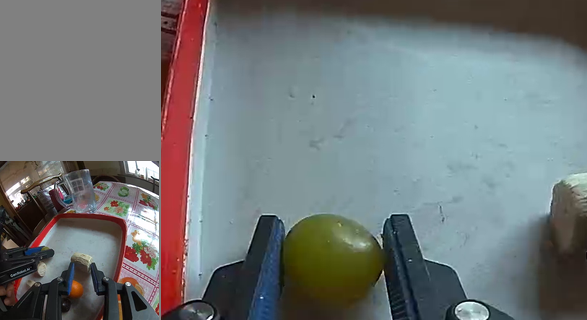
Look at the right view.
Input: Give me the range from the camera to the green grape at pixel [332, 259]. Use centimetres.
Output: 10.9 cm
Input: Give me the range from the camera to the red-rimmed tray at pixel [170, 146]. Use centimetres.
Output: 11.3 cm
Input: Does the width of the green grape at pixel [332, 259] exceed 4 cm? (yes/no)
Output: No
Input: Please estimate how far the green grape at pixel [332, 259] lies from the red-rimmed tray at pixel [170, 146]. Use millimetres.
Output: 52 mm
